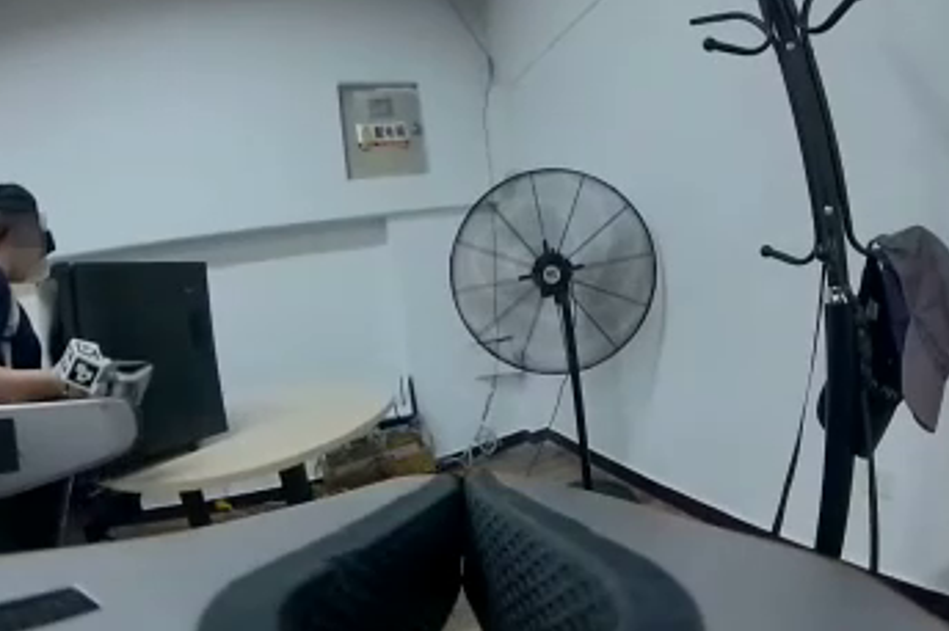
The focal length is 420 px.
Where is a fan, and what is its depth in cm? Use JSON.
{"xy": [553, 254], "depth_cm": 175.3}
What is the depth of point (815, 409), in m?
1.062
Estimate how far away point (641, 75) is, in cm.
161.2
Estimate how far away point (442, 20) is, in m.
2.819
